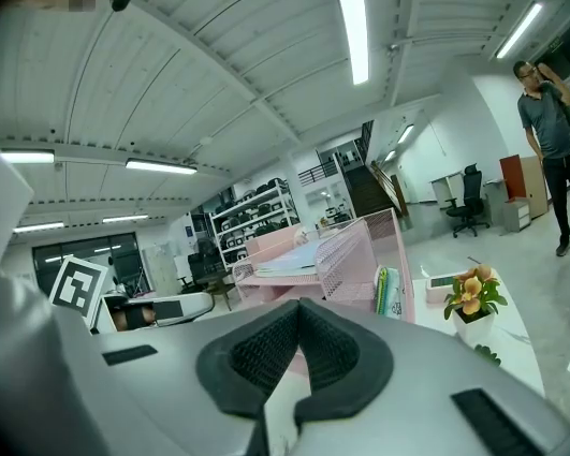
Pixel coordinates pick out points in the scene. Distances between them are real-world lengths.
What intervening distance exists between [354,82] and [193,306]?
2.393m

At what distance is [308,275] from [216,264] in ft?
13.938

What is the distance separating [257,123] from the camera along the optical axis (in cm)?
241.5

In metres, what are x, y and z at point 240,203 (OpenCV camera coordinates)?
(-0.956, -0.526, 3.442)

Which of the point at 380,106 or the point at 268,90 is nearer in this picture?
the point at 268,90

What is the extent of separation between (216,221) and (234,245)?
75.0cm

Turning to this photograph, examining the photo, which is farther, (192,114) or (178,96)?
(192,114)

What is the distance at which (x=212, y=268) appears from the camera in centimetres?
386.5

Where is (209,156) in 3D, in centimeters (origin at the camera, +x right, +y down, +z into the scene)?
(-152.9, -141.4, 295.3)

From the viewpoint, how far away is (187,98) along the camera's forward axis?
4.846 ft

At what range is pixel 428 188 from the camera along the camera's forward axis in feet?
10.394

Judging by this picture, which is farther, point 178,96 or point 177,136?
point 177,136

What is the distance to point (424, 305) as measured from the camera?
32.8 centimetres

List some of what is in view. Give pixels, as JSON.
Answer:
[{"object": "organizer", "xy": [359, 254]}]

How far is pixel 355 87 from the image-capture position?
1909 mm

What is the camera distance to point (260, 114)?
2.196 metres

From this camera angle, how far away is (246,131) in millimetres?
2547

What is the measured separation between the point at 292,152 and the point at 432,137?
338.1 centimetres
